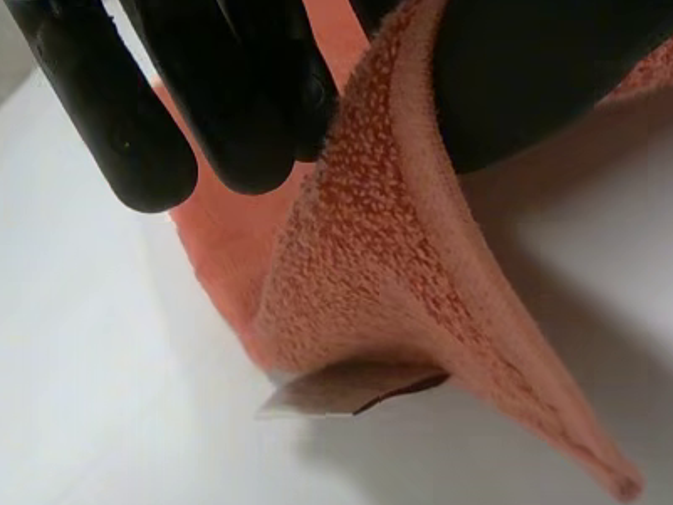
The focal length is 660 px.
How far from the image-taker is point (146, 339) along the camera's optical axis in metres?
0.298

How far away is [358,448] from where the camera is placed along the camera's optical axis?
0.205 metres

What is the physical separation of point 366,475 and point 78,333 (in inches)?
7.78

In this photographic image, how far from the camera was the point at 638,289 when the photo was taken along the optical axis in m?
0.174

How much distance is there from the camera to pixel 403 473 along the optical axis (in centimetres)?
19.3

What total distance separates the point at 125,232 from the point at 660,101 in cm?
27.2

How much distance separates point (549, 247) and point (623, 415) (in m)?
0.053

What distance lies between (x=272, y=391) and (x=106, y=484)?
87 millimetres

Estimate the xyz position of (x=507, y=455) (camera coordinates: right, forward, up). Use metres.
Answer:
(0.045, 0.177, -0.053)

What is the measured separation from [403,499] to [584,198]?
3.99 inches

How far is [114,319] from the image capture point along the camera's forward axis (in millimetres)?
322

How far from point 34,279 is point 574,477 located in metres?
0.338

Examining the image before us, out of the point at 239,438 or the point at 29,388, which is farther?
the point at 29,388

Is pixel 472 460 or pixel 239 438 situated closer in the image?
pixel 472 460

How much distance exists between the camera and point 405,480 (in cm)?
19.1

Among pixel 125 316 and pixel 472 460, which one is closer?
pixel 472 460

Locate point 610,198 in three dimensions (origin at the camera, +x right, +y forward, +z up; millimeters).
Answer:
(79, 191, 16)

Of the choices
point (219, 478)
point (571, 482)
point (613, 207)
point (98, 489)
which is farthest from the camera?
point (98, 489)

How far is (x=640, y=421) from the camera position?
16.1cm

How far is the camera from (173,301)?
0.984 ft

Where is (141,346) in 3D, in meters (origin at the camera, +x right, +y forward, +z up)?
(-0.087, 0.298, -0.042)

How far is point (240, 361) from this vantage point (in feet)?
0.834

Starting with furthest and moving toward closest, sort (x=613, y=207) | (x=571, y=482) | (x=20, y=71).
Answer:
(x=20, y=71) → (x=613, y=207) → (x=571, y=482)
